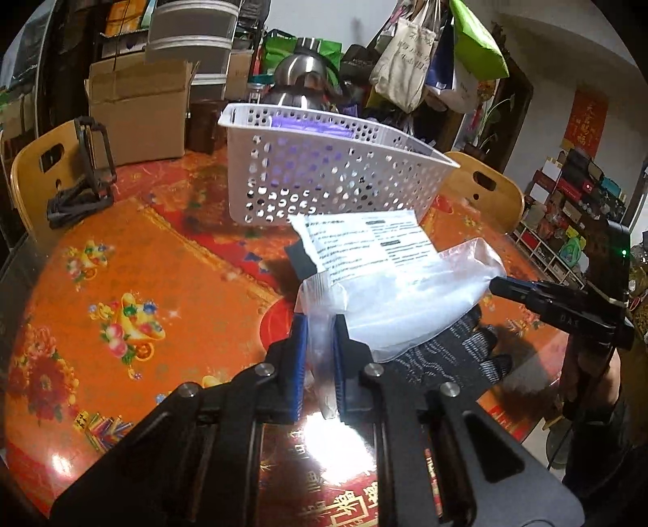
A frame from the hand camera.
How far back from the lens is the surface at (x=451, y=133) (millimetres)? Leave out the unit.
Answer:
1849
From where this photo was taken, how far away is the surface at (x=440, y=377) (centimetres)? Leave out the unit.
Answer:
16
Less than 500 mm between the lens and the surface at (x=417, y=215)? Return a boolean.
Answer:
true
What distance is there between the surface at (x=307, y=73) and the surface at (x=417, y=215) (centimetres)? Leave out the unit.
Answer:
36
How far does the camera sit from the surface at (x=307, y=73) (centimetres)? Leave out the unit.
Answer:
41
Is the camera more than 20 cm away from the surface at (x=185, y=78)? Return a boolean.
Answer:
true
